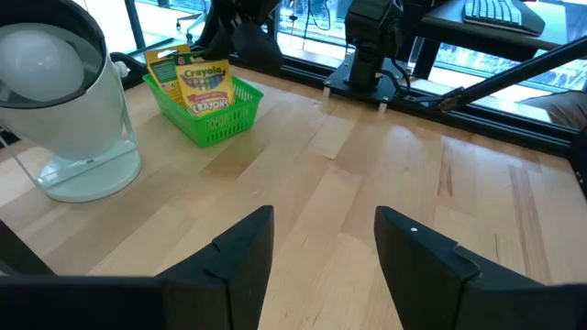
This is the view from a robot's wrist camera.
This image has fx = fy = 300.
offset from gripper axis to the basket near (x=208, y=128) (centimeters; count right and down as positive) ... -12.7, 3.0
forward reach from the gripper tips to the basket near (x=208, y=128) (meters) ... 0.290
